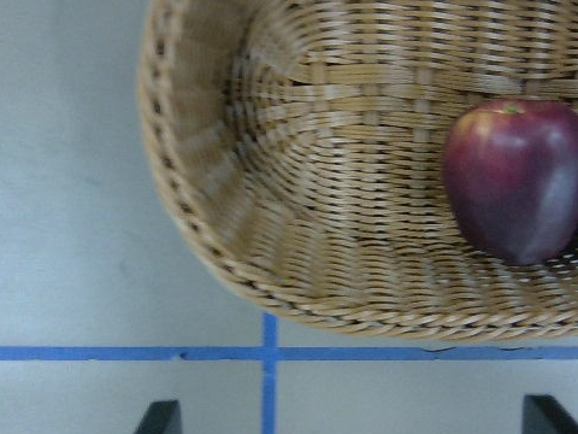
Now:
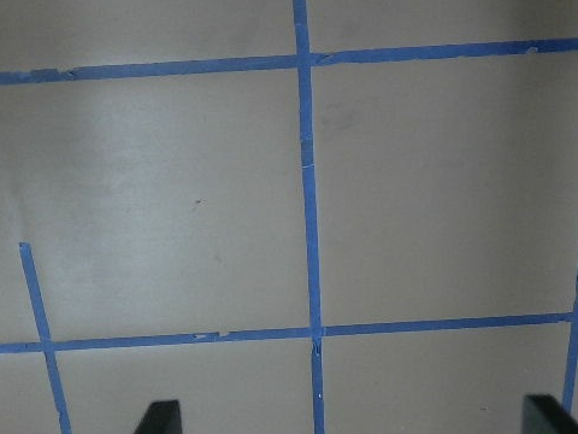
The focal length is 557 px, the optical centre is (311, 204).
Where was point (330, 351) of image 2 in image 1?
out of view
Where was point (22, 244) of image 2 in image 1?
out of view
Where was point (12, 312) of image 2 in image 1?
out of view
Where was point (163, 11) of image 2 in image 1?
out of view
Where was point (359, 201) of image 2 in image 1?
out of view
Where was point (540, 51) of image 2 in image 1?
[186, 358]
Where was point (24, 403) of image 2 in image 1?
out of view
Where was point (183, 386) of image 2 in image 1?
out of view
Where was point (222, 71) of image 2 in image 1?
out of view
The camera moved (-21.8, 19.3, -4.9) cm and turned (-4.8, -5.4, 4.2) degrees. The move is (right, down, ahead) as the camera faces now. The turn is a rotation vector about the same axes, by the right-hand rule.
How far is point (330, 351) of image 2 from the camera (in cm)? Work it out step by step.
Same point in image 1: out of view, so can't triangulate
Estimated depth: about 51.4 cm
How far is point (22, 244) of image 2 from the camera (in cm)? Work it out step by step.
Same point in image 1: out of view, so can't triangulate
Estimated depth: about 47.5 cm
